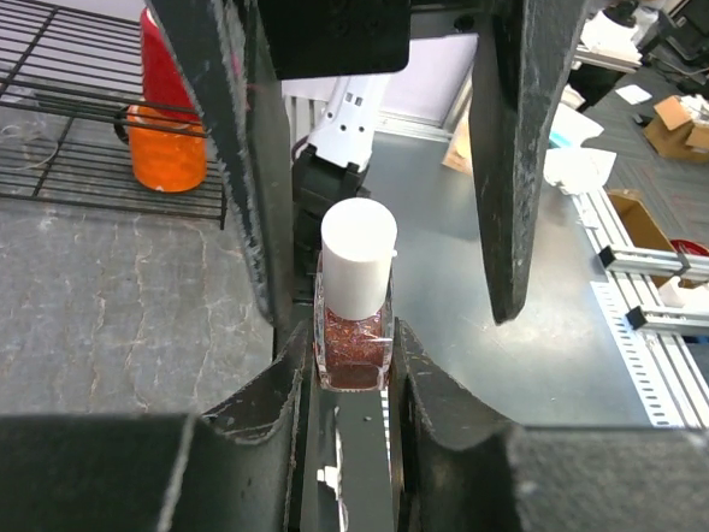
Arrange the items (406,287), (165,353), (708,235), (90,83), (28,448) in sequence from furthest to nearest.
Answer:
(708,235)
(90,83)
(406,287)
(165,353)
(28,448)

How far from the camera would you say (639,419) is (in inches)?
22.85

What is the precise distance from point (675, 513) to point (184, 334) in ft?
1.686

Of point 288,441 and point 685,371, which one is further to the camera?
point 685,371

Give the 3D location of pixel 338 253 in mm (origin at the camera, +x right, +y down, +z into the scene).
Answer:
(-3, -3, 96)

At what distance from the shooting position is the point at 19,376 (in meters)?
0.435

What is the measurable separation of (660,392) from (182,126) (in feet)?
2.241

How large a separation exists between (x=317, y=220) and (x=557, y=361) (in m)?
0.357

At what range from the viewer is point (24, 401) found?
42.3 cm

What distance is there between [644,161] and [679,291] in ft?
7.832

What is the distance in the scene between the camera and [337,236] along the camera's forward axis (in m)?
0.097

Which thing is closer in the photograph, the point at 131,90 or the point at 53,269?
the point at 53,269

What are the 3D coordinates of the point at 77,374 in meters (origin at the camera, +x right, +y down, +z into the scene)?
(-0.263, 0.104, 0.449)

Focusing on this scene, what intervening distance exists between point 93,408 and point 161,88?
314mm

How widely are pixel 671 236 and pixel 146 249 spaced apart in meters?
2.526

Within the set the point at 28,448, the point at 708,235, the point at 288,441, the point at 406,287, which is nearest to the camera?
the point at 28,448

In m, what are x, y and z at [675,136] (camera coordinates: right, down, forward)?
(1.899, -0.765, 2.731)

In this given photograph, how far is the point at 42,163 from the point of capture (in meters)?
0.579

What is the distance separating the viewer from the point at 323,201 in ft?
1.647

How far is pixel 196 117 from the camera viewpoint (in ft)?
1.629

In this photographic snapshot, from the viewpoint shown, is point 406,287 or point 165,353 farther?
point 406,287

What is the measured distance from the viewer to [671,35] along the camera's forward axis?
12.777 ft

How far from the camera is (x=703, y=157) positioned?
2.860 meters
